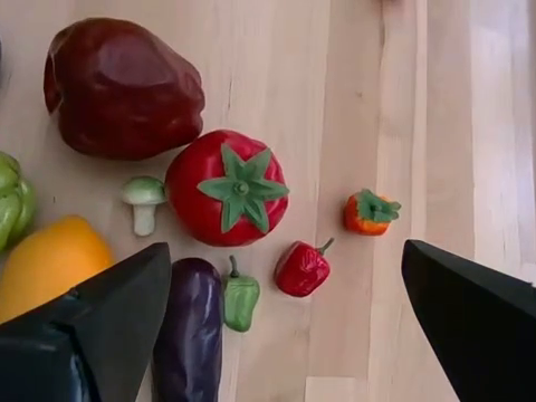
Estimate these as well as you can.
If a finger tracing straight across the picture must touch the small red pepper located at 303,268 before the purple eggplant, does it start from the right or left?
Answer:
right
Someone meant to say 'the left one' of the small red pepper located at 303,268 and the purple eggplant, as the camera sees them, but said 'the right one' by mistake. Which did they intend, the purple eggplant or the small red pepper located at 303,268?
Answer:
the purple eggplant
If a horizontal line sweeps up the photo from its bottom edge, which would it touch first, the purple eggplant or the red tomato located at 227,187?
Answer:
the purple eggplant
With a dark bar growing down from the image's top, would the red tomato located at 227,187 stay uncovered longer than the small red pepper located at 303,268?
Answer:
no
